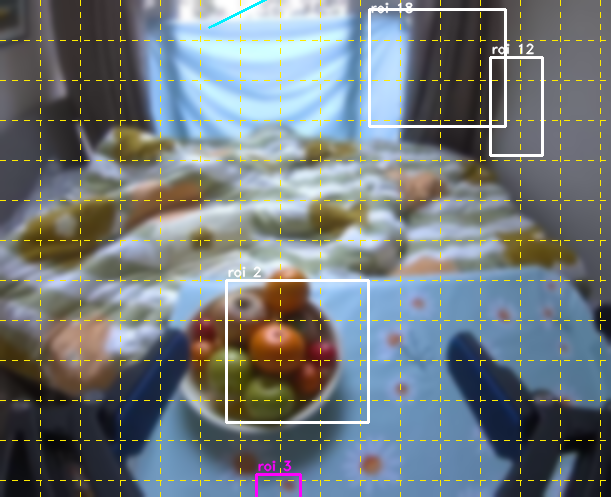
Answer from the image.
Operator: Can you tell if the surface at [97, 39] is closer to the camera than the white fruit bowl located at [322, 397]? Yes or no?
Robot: no
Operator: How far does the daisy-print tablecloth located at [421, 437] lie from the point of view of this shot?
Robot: That's 27.7 cm.
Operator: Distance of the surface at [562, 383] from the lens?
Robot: Approximately 29.0 cm.
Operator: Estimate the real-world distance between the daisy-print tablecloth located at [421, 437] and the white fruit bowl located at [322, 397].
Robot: Estimated: 12.6 cm.
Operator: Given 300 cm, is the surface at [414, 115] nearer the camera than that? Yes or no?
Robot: yes
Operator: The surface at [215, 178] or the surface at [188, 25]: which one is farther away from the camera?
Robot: Farther: the surface at [188, 25]
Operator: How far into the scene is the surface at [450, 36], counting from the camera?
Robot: The camera is 101.0 cm from the surface at [450, 36].
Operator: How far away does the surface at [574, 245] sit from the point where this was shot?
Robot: Roughly 75.7 cm.
